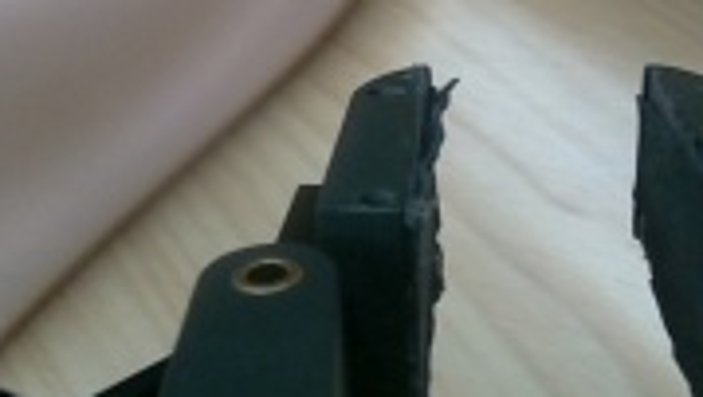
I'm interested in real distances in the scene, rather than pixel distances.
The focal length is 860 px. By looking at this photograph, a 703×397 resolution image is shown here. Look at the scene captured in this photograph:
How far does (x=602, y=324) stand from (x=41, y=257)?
0.119 meters

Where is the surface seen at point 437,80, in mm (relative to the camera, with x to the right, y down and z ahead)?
(20, -27, 194)

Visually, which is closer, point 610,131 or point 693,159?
point 693,159

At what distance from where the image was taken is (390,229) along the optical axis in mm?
76

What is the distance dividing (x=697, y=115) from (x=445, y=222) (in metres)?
0.096

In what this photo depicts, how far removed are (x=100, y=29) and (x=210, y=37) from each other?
24 millimetres

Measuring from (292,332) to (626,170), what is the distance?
120mm

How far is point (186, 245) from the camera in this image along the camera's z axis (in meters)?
0.201

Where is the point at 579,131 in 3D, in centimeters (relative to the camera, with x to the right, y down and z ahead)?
(4.9, -1.4, 17.7)

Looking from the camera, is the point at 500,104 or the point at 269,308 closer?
the point at 269,308

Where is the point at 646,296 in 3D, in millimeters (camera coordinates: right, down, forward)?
(56, 19, 160)

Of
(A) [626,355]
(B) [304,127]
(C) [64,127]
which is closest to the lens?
(A) [626,355]

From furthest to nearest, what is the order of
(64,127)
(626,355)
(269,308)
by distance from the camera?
(64,127), (626,355), (269,308)

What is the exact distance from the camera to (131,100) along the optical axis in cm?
18.6

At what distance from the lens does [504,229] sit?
0.175 meters

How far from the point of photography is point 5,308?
0.199 m

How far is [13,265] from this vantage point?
192 millimetres

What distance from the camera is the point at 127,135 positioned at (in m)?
0.190

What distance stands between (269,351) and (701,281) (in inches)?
1.68

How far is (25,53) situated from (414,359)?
120 millimetres

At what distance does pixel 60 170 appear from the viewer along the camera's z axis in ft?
0.610

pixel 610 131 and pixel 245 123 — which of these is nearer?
pixel 610 131

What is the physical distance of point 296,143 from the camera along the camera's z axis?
0.201 metres
